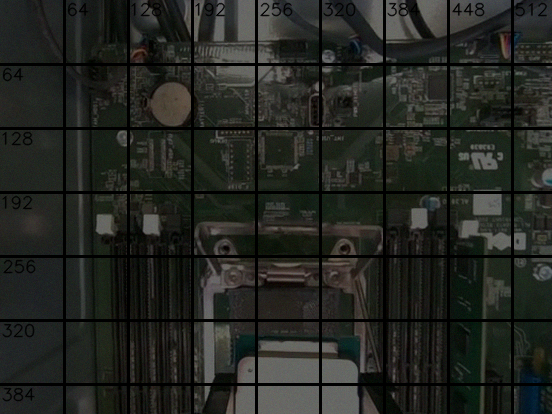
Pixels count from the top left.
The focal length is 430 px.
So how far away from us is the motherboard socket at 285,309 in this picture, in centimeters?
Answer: 19.1 centimeters
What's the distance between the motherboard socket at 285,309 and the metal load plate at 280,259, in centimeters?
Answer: 2.3 centimeters
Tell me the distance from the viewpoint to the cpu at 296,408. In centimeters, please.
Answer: 14.5 centimeters
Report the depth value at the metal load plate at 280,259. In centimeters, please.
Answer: 19.9 centimeters
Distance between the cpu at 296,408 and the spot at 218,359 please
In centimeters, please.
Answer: 6.3 centimeters
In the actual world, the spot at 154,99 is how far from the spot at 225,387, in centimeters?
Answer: 12.9 centimeters
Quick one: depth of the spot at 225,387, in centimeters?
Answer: 13.7 centimeters
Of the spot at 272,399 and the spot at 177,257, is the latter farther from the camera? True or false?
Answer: True
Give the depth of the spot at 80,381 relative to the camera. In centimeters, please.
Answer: 19.0 centimeters
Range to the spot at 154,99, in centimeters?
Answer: 19.5 centimeters
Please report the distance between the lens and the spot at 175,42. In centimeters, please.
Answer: 20.1 centimeters
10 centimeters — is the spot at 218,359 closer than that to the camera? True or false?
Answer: False
